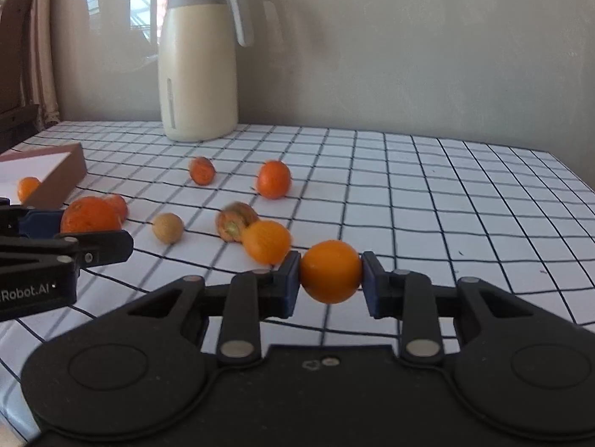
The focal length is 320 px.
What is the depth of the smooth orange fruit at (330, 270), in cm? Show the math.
Actual size: about 2.8 cm
Endpoints: (330, 240), (330, 303)
Size in the image = 303 - 240 = 63 px
Depth = focal length * actual size / size in the image = 320 * 2.8 / 63 = 14.2 cm
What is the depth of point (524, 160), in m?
0.467
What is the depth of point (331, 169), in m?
0.403
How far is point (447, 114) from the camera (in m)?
0.543
